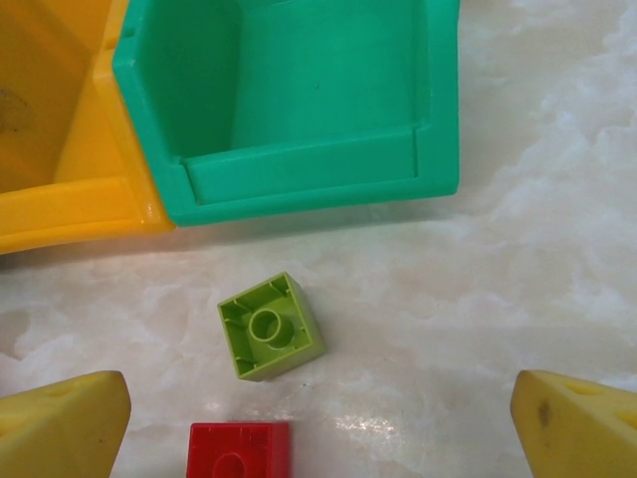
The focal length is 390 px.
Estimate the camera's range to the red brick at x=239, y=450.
0.138 m

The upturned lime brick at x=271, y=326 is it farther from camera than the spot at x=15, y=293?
No

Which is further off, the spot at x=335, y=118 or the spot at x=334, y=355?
The spot at x=335, y=118

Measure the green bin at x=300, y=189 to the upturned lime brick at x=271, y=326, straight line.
0.058 m

